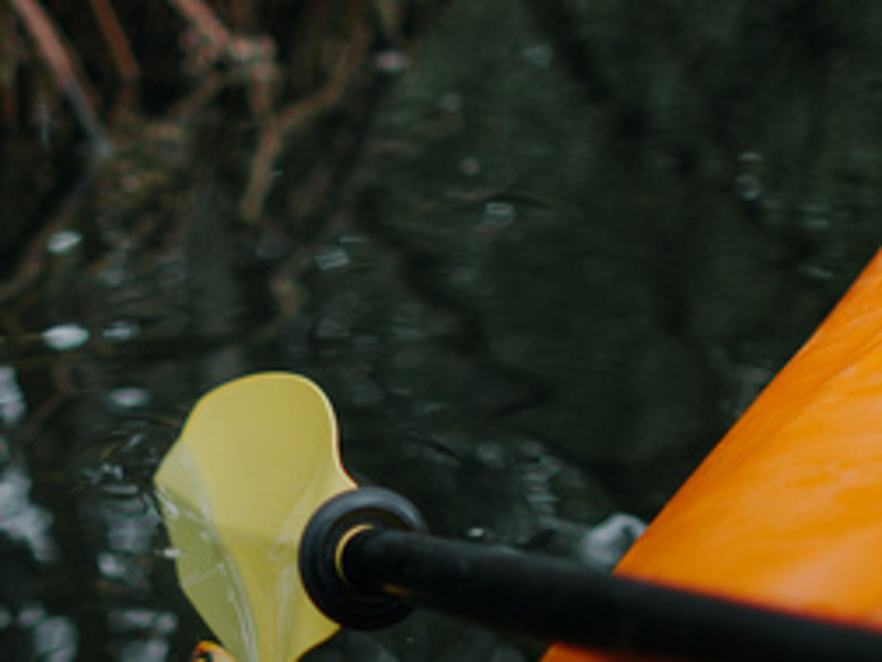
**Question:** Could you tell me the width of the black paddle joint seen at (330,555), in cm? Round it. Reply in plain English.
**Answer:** The black paddle joint seen at (330,555) has a width of 7 cm.

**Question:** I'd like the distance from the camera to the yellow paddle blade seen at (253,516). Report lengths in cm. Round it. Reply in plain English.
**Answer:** The distance between the lens and the yellow paddle blade seen at (253,516) is 84 cm.

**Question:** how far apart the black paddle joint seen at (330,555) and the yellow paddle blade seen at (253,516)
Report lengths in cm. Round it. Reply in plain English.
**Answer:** The real-world distance between the black paddle joint seen at (330,555) and the yellow paddle blade seen at (253,516) is approximately 15 cm.

